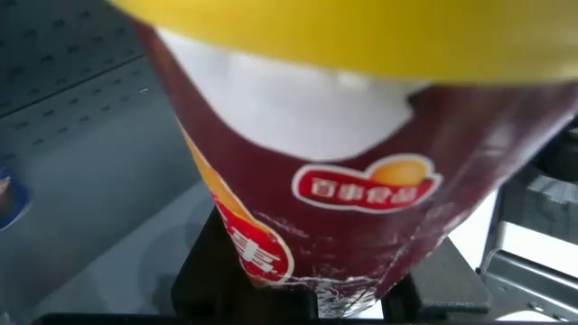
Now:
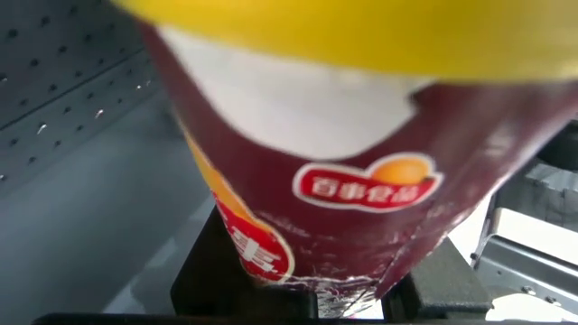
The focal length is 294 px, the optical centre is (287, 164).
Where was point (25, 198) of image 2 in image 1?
[140, 114]
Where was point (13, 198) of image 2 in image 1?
[133, 113]
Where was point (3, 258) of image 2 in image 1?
[127, 147]
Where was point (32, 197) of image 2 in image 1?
[144, 114]
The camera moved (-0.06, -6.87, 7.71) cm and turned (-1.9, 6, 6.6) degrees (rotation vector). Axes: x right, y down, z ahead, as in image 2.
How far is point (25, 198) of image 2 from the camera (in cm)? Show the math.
In image 1: (140, 114)
Lens distortion: small
Without the rotation = (140, 114) rotated by (1.9, -6, -6.6) degrees = (92, 121)
Parallax in y = 121 - 198 = -77 px
Pixels from centre = 121 - 164 = -43 px
Depth = (focal length * move down - pixels from centre * move ahead) / parallax = (294 * (-6.87) - (-43) * 7.71) / (-77) = (-2019.78 - (-331.53)) / (-77) = -1688.25 / (-77) = 21.9 cm
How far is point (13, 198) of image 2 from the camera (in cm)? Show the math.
In image 1: (133, 113)
Lens distortion: small
Without the rotation = (133, 113) rotated by (1.9, -6, -6.6) degrees = (84, 120)
Parallax in y = 120 - 198 = -78 px
Pixels from centre = 120 - 164 = -44 px
Depth = (focal length * move down - pixels from centre * move ahead) / parallax = (294 * (-6.87) - (-44) * 7.71) / (-78) = (-2019.78 - (-339.24)) / (-78) = -1680.54 / (-78) = 21.5 cm
